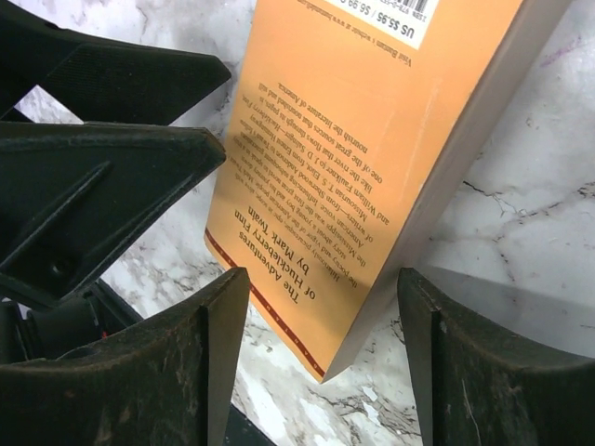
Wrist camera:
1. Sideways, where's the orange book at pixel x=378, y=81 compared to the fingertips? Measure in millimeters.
Right: 19 millimeters
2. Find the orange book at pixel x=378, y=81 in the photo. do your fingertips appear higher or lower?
Lower
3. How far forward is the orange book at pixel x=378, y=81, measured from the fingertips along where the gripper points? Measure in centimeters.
3.2 centimeters
